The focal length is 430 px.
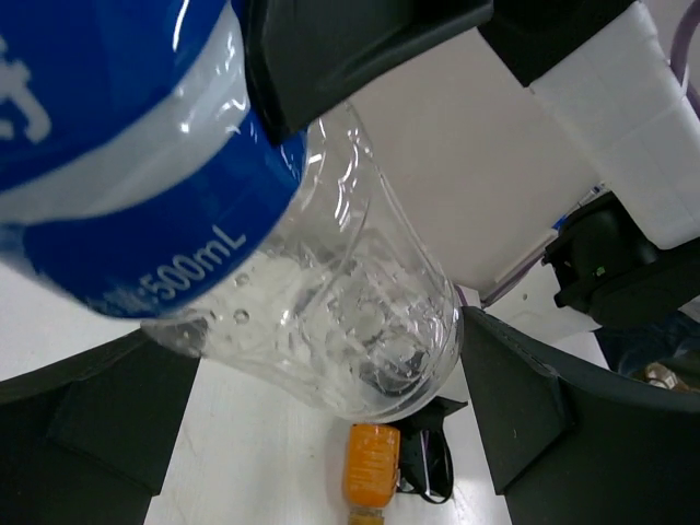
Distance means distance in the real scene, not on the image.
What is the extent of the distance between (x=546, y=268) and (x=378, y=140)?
12.74 inches

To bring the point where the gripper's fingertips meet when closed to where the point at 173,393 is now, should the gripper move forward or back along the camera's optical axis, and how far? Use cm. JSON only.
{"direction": "back", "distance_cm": 3.0}

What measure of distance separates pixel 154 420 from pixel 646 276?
12.94 inches

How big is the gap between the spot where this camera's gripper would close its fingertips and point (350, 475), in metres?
0.42

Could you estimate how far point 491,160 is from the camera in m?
0.66

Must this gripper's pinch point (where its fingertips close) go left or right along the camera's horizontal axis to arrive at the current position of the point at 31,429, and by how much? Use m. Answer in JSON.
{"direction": "left", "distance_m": 0.044}

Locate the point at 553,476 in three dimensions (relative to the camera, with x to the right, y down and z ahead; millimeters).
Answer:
(40, 41, 83)

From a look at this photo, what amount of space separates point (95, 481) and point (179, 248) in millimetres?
54

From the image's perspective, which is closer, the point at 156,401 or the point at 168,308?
the point at 168,308

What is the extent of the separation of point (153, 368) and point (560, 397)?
9.3cm

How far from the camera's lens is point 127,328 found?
520 mm

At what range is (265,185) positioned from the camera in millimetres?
65

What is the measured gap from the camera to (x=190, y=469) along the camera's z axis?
0.46 meters

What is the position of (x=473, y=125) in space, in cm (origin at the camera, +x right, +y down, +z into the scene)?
(17.0, -20.3, 60.5)

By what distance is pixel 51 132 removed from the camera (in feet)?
0.16

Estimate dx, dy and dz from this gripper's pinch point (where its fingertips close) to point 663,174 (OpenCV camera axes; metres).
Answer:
(0.194, -0.073, 0.107)

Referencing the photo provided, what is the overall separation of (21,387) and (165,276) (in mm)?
38

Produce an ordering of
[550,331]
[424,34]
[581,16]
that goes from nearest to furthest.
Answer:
[424,34]
[581,16]
[550,331]

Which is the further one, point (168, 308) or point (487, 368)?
point (487, 368)

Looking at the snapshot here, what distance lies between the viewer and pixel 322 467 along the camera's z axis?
0.53 metres

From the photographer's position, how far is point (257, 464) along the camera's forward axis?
0.49 m

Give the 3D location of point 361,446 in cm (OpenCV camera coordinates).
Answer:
(1.0, 21.2, 50.8)

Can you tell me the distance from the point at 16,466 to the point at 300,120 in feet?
0.22

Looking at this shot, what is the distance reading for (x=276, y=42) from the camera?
61 millimetres

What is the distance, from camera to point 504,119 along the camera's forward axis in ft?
1.98

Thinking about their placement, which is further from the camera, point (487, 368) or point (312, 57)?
point (487, 368)

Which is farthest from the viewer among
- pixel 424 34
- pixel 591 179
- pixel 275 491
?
pixel 591 179
